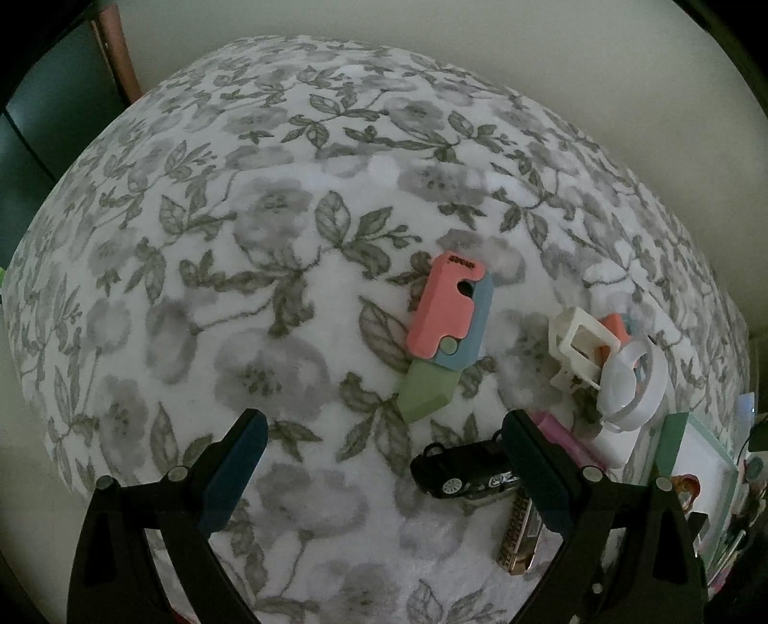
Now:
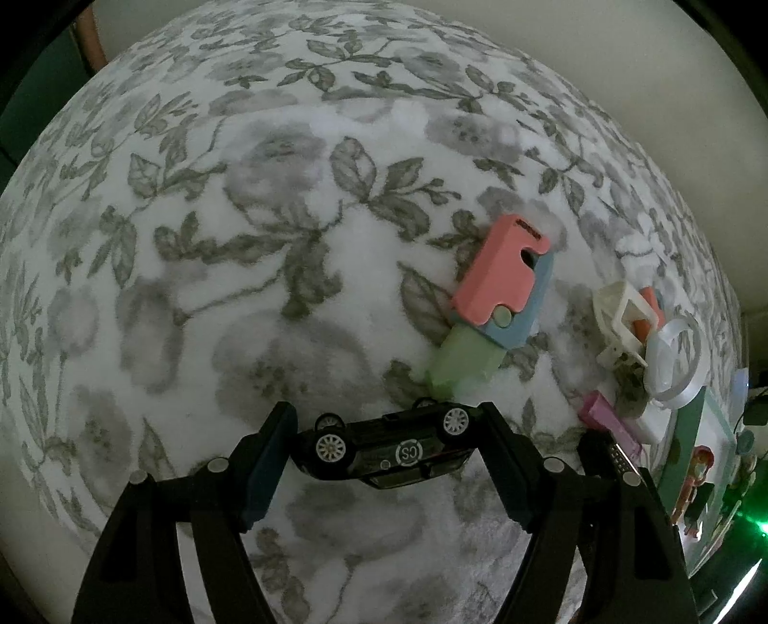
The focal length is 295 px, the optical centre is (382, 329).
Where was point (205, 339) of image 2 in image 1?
[211, 347]
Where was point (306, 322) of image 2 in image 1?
[285, 339]
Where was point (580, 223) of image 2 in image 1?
[543, 256]
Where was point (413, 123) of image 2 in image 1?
[386, 176]
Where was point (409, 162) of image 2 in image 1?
[379, 212]
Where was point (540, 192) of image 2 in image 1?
[502, 230]
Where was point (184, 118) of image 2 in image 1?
[205, 168]
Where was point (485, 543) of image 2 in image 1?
[425, 541]
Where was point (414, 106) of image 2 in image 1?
[388, 161]
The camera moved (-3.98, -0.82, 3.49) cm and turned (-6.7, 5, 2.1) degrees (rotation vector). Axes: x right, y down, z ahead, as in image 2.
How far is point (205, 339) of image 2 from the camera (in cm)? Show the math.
Match in image 1: (211, 347)
Lens distortion: too large to triangulate
Estimated depth: about 12.3 cm
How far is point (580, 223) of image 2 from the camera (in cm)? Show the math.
Match in image 1: (543, 256)
Lens distortion: too large to triangulate
Estimated depth: about 17.2 cm
